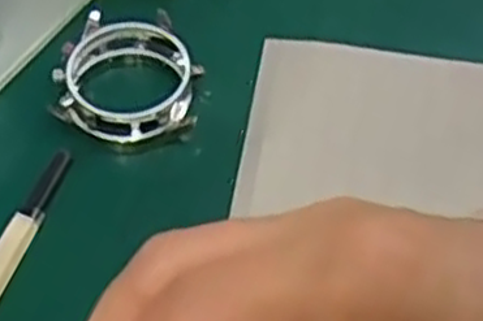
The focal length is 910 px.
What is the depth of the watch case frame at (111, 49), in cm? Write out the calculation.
Edge pixels: (50, 74), (203, 74)
Real size ≈ 5.7 cm
Size in the image = 203 - 50 = 153 px
Distance from the camera = focal length × real size / size in the image = 910 × 5.7 / 153 = 33.9 cm
